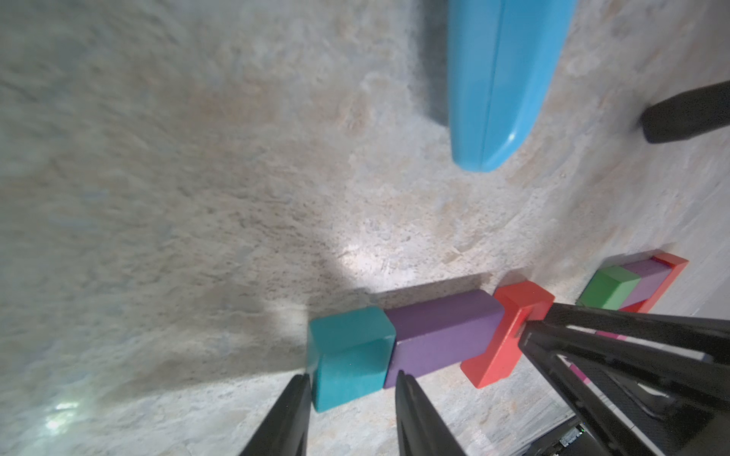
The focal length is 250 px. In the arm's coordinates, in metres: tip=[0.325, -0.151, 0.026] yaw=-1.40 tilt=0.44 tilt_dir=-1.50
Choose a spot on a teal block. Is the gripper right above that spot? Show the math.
Teal block: pixel (349, 355)
Going straight down, the gripper lands at: (355, 382)
Gap right in the picture ≈ -0.002 m
Gap up in the picture ≈ 0.016 m
Picture right, in the arm's axes = (cos(yaw), sin(yaw)) = (cos(-1.40), sin(-1.40)) = (0.170, -0.985)
Picture up, in the arm's axes = (-sin(yaw), cos(yaw)) = (0.985, 0.170)
Move = gap right × picture right + gap up × picture up = -0.002 × (0.170, -0.985) + 0.016 × (0.985, 0.170) = (0.015, 0.005) m
New position = tip + move = (0.325, -0.151) + (0.015, 0.005) = (0.340, -0.146) m
Distance to move = √(0.015² + 0.005²) = 0.016 m
Lined up (within 0.02 m)? 0.016 < 0.02, so yes
